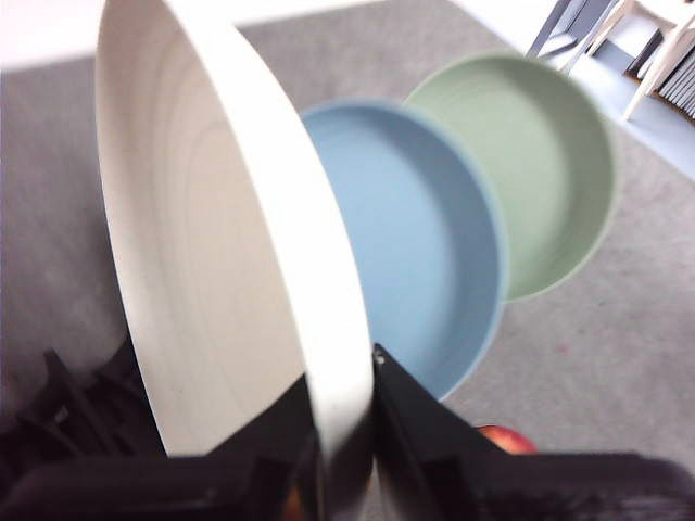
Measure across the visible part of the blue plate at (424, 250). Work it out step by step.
Actual span ≈ 16.2 cm
Edge pixels: (378, 104), (463, 376)
Apparent span = √((463 − 378)² + (376 − 104)²) = 285 px
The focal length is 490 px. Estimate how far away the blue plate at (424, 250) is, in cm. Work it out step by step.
Depth = focal length × actual span ÷ apparent span = 490 × 16.2 ÷ 285 = 27.9 cm
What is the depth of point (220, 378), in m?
0.214
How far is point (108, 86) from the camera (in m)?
0.188
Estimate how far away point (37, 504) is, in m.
0.052
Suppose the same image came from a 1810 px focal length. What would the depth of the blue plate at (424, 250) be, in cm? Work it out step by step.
Depth = focal length × actual span ÷ apparent span = 1810 × 16.2 ÷ 285 = 102.9 cm
